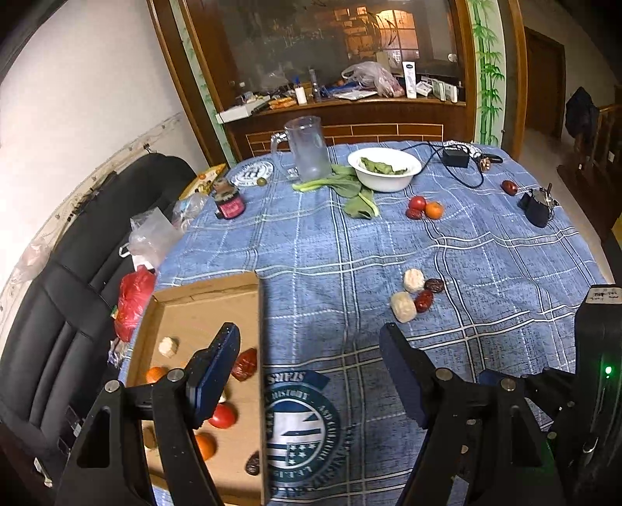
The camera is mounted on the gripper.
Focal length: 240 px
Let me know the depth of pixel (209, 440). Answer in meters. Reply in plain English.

In camera coordinates, pixel (209, 440) has a depth of 0.201 meters.

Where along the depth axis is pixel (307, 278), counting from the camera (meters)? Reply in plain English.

The distance between the lens and pixel (307, 278) is 0.348 meters.

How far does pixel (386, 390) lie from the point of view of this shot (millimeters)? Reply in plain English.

From where the picture was taken, pixel (386, 390) is about 224 millimeters away.

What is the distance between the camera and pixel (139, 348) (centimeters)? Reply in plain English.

The estimated depth of pixel (139, 348) from the camera is 28.3 centimeters.

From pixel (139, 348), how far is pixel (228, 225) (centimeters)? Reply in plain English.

Between pixel (139, 348) and pixel (228, 225), the distance is 31.2 centimeters.

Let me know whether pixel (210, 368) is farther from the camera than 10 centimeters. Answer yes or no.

No

